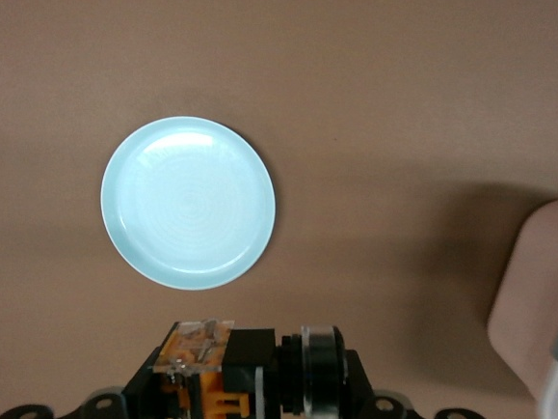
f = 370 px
Hey, how wide's the light blue plate at (189,202)? Answer in centimeters. No need to be exact. 18 centimetres
Along the viewing direction, how far away is the light blue plate at (189,202)? Answer in centimeters. No need to be exact. 41 centimetres
